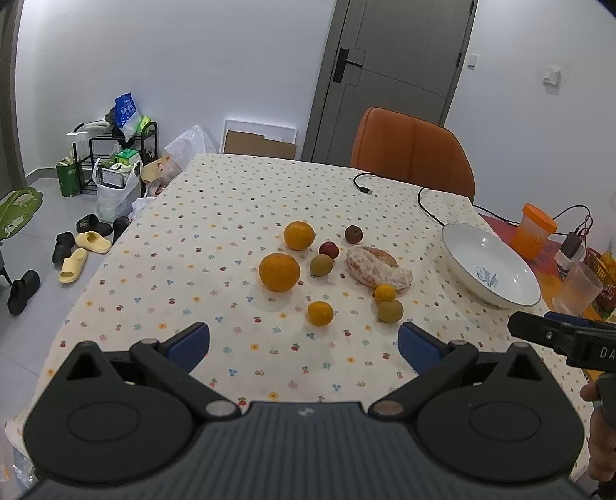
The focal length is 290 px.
> hey which is further back, the table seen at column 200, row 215 or the small orange seen at column 320, row 312
table
> what's the real distance the peeled citrus seen at column 375, row 267 to the dark reddish fruit seen at column 353, row 234
Report lengths in cm. Digits only.
7.7
> Now find how far the greenish fruit seen at column 390, row 310 is from the large orange seen at column 279, row 272. Report lengths in cm. Digits only.
12.3
